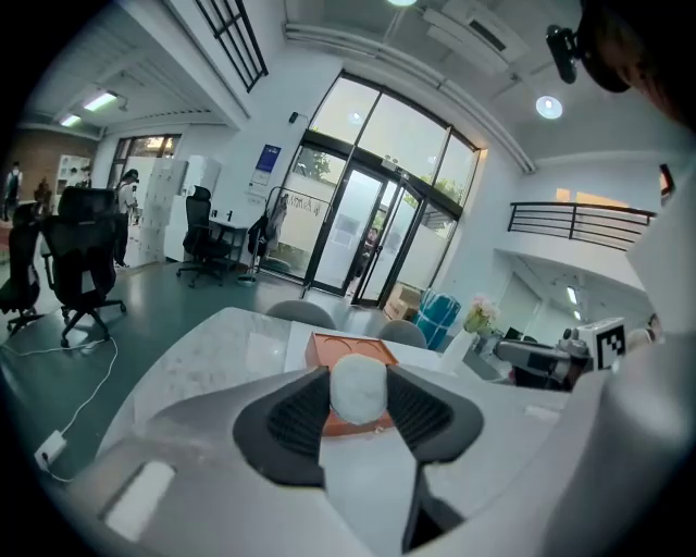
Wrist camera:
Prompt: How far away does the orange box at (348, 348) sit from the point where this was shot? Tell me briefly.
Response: Measured from the camera, the orange box at (348, 348) is 0.42m away.

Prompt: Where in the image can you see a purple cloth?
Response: I can't spot any purple cloth.

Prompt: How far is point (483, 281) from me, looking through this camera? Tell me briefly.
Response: In this image, the depth of point (483, 281) is roughly 3.04m.

